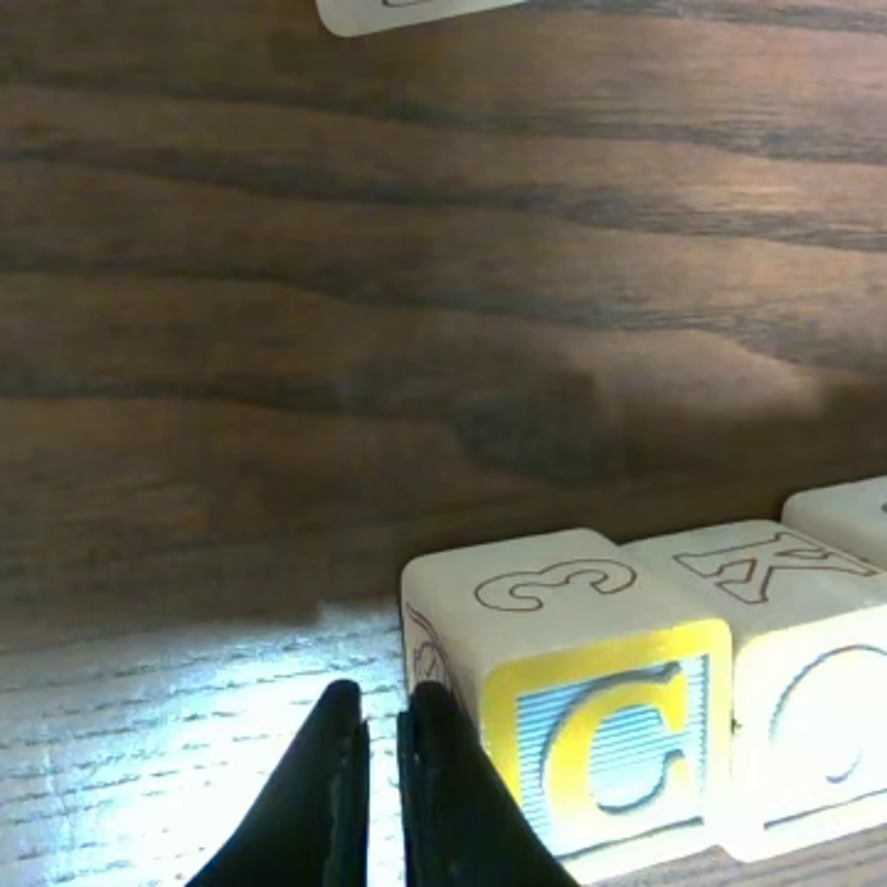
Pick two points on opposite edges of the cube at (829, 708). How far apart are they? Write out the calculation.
Actual span: about 3.9 cm
Endpoints: (769, 524), (869, 826)
Apparent span = sqrt((869 - 769)^2 + (826 - 524)^2) = 318 px
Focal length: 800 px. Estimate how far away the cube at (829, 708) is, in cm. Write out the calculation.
Depth = focal length * actual span / apparent span = 800 * 3.9 / 318 = 9.8 cm
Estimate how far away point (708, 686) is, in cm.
8.7
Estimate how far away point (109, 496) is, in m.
0.100
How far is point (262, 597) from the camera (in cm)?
10.7
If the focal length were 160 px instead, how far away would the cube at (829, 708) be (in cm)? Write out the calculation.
Depth = focal length * actual span / apparent span = 160 * 3.9 / 318 = 2.0 cm
